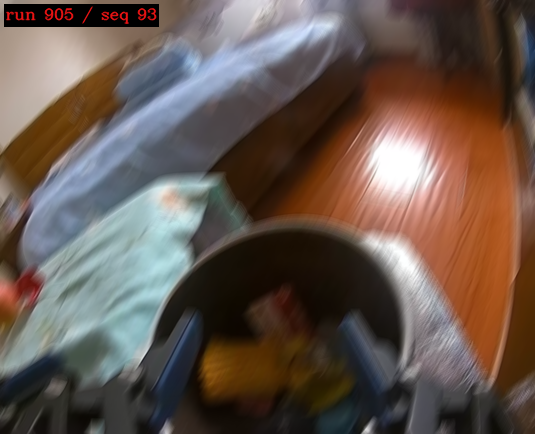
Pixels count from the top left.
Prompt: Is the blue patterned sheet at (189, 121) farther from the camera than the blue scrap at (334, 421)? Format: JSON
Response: {"result": true}

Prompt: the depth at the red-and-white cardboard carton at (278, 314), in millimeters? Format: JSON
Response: {"result_mm": 244}

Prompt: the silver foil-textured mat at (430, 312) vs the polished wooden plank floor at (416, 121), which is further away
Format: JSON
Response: {"result": "polished wooden plank floor"}

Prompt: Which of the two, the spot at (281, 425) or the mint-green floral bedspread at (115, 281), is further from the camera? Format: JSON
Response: {"result": "mint-green floral bedspread at (115, 281)"}

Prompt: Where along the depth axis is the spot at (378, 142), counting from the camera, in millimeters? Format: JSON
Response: {"result_mm": 1071}

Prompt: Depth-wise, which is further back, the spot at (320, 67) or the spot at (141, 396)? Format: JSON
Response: {"result": "spot at (320, 67)"}

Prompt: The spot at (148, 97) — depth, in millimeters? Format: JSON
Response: {"result_mm": 1511}

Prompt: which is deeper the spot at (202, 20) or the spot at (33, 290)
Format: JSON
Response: {"result": "spot at (202, 20)"}

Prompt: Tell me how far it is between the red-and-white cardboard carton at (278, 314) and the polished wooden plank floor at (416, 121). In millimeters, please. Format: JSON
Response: {"result_mm": 1223}

